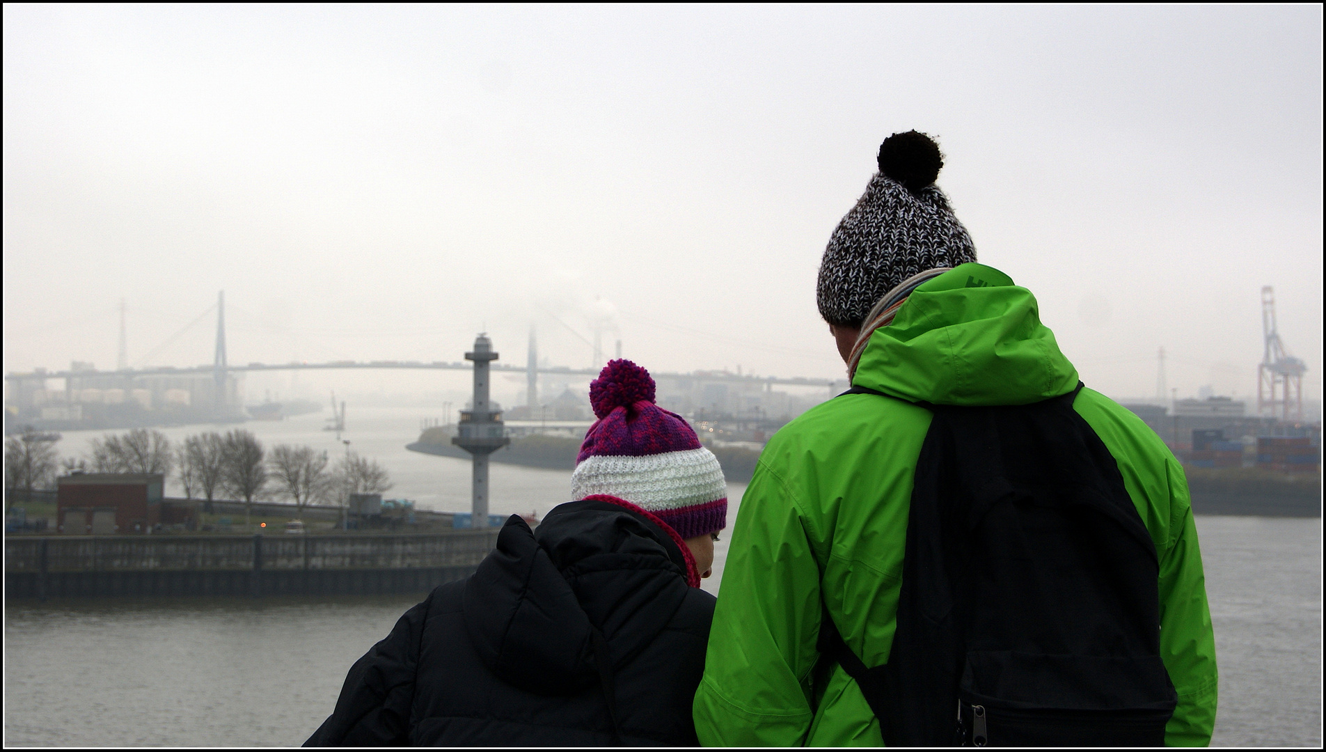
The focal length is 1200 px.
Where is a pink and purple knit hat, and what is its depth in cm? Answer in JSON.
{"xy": [649, 455], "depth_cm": 184.2}
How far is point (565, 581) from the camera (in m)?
1.503
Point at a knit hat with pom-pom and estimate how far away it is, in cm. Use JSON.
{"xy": [892, 232], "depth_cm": 164.0}
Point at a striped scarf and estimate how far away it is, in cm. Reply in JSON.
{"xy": [886, 313], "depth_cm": 151.9}
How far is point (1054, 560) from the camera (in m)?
1.336
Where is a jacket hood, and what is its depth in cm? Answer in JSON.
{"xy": [572, 596], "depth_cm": 147.8}
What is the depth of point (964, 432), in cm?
136.0
